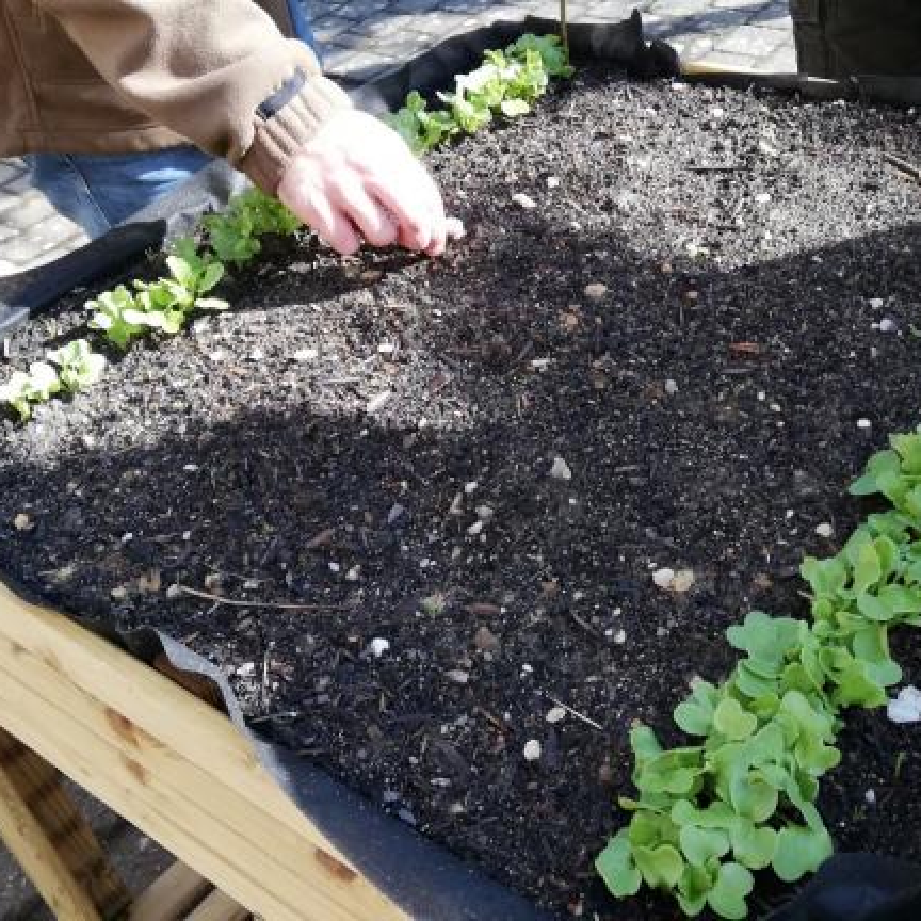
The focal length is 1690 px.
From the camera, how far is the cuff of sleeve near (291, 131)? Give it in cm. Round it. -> 121 centimetres.
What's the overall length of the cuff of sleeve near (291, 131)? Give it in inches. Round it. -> 4 inches.
